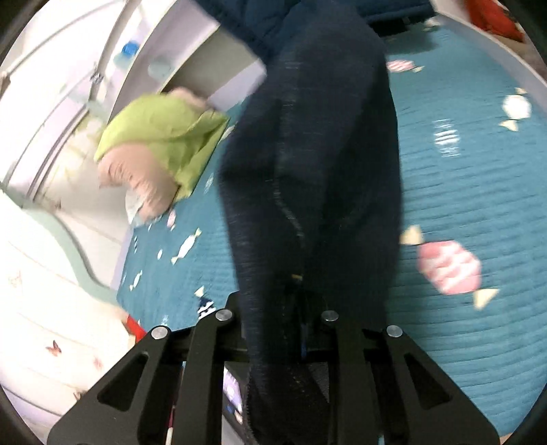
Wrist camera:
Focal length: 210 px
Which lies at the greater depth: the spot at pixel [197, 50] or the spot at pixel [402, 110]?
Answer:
spot at pixel [197, 50]
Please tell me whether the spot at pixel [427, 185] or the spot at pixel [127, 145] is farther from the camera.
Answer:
spot at pixel [127, 145]
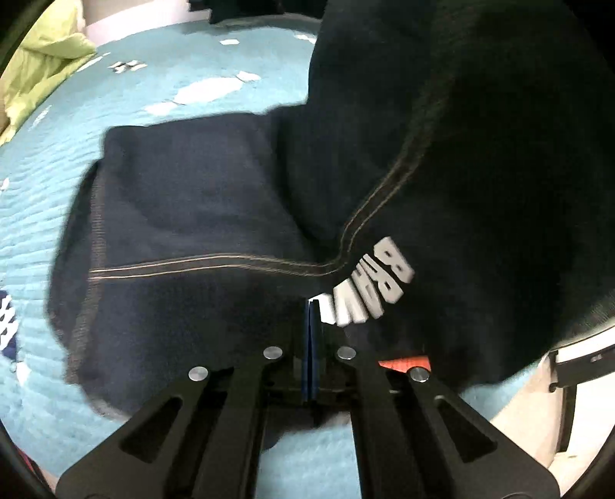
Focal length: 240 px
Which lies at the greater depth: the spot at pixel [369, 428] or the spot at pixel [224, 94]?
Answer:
spot at pixel [224, 94]
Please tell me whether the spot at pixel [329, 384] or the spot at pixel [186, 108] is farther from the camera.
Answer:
spot at pixel [186, 108]
